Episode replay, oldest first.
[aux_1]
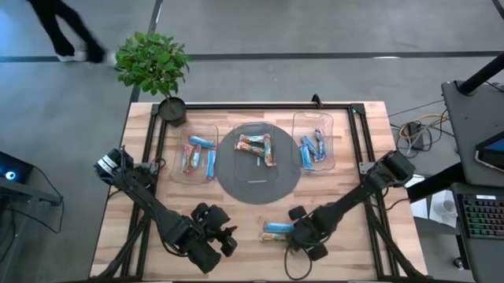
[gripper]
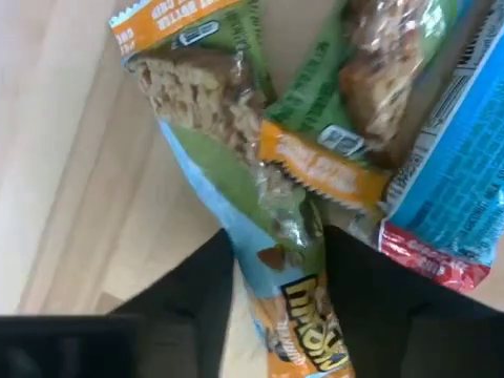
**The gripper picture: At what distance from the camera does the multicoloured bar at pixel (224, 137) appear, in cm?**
8.4

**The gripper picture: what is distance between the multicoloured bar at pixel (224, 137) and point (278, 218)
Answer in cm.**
2.4

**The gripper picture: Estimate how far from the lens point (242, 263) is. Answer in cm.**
9.2

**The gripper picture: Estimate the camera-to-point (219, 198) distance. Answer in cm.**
8.7

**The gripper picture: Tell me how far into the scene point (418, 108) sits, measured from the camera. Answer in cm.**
8.3

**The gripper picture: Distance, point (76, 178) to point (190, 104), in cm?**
5.0

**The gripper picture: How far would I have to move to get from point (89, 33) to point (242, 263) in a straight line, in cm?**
7.9

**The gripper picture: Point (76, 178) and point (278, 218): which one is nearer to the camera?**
point (278, 218)

